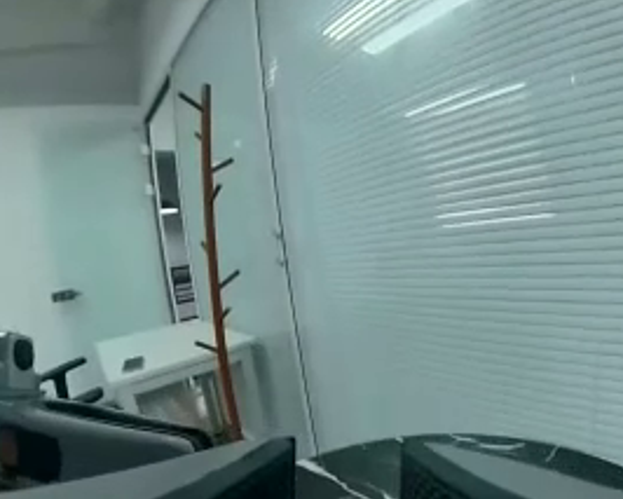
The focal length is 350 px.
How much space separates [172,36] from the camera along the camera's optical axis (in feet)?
7.85

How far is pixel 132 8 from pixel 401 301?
4.48 meters

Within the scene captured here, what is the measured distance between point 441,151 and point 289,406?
46.52 inches

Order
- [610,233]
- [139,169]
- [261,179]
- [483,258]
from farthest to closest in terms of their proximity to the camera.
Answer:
[139,169] → [261,179] → [483,258] → [610,233]

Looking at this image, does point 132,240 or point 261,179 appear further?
point 132,240

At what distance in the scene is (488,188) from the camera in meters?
0.63

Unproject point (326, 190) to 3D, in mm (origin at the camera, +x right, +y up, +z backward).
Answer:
(43, 174, -1044)

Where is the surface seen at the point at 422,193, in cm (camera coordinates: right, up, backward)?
(24.6, 12.9, -76.2)

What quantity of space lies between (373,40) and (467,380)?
33.84 inches

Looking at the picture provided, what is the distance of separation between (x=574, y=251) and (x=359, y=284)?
56.7 cm

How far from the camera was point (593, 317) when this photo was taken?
48.0cm

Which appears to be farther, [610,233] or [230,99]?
[230,99]

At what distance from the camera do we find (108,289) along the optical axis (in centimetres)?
336.2

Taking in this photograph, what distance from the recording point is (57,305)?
3077mm

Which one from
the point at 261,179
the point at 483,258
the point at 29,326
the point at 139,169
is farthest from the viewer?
the point at 139,169

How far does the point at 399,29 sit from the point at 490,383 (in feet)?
2.75

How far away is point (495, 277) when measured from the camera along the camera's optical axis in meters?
0.64

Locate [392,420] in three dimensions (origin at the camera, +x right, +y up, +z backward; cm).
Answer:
(22.0, -48.1, -90.6)

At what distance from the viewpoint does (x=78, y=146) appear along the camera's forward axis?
3.28 meters

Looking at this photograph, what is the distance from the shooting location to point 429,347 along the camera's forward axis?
2.556ft

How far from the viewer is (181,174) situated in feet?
8.41

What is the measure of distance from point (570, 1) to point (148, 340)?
2335mm

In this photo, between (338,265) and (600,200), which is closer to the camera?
(600,200)
